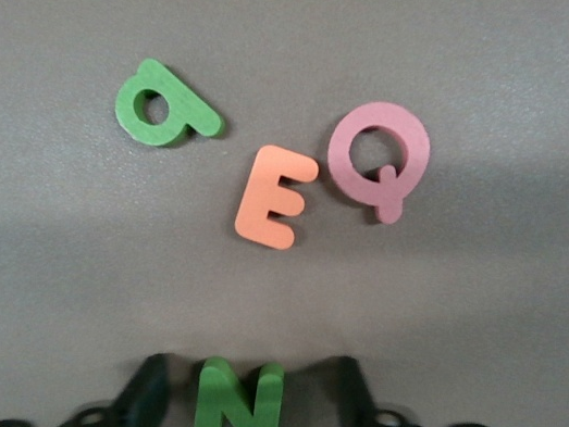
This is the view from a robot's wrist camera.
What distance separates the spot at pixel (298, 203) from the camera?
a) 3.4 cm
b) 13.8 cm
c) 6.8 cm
b
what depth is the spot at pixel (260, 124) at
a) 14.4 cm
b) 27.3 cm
a
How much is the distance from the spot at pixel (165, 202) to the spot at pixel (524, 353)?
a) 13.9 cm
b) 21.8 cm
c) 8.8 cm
a
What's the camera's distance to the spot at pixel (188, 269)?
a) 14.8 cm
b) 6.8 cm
a
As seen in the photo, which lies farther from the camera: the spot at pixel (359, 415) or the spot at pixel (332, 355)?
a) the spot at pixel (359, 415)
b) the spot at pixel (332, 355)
b
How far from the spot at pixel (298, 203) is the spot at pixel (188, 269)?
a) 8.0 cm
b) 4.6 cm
b
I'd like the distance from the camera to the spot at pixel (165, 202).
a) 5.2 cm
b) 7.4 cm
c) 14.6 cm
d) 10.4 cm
c
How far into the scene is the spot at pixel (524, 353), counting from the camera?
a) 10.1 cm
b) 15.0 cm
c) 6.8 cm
b
